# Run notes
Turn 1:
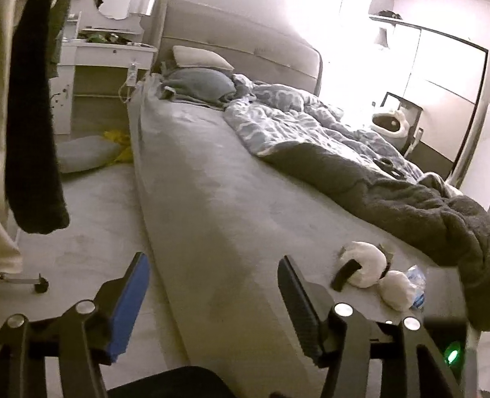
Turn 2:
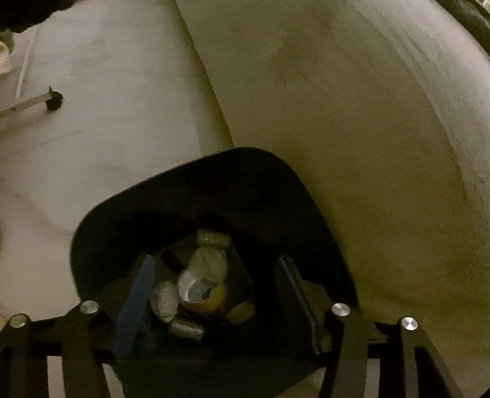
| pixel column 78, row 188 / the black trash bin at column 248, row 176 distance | 15.8 in |
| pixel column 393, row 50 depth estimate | 5.8 in |
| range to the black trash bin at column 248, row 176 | 8.8 in |
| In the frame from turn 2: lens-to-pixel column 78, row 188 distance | 17.2 in |
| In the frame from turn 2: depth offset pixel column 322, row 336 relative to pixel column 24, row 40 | -16.3 in |
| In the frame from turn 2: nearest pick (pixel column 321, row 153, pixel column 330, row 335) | pixel column 330, row 335 |
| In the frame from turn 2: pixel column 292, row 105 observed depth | 10.1 in |
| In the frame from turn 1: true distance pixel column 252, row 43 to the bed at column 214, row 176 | 62.1 in |
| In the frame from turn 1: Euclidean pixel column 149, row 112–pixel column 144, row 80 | 16.8 in |
